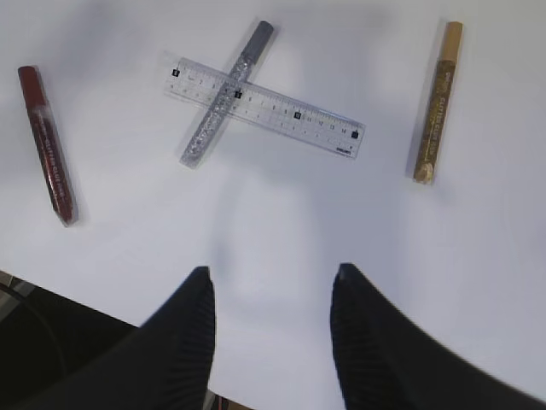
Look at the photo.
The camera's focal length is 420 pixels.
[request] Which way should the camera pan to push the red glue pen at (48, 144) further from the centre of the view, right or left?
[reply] Right
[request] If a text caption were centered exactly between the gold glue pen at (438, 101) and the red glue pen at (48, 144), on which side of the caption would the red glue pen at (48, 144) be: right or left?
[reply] Left
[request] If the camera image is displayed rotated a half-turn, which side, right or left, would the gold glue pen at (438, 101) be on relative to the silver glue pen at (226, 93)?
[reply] Left
